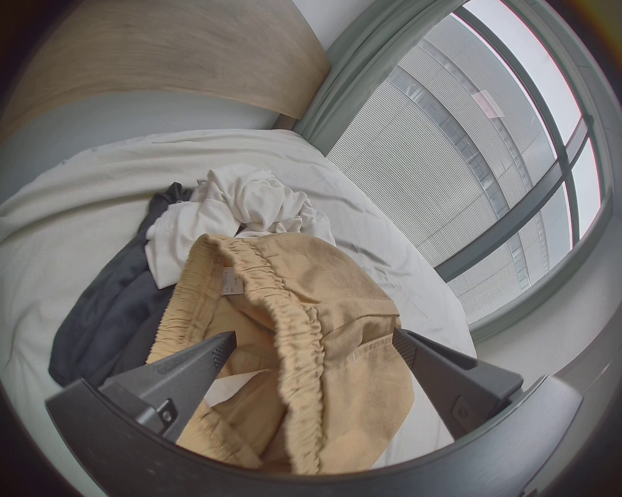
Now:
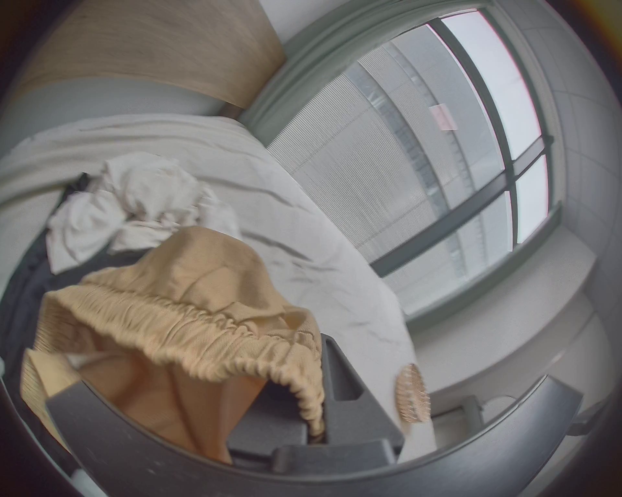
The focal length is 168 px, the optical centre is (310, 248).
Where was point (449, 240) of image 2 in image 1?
[511, 240]
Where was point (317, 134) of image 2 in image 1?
[372, 138]
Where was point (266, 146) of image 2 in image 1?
[325, 154]
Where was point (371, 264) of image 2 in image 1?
[435, 268]
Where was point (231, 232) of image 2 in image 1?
[331, 240]
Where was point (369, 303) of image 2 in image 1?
[439, 308]
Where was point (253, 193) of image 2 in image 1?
[330, 201]
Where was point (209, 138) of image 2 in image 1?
[278, 150]
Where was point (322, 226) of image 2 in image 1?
[389, 231]
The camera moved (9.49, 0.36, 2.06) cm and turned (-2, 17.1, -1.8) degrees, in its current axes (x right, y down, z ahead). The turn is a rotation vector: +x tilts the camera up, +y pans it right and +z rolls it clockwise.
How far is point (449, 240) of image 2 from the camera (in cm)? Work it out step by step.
Same point in image 1: (511, 240)
Lens distortion: too large to triangulate
Depth by eye ~ 125.0 cm
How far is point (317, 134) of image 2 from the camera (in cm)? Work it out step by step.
Same point in image 1: (372, 138)
Lens distortion: too large to triangulate
Depth by eye ~ 100.1 cm
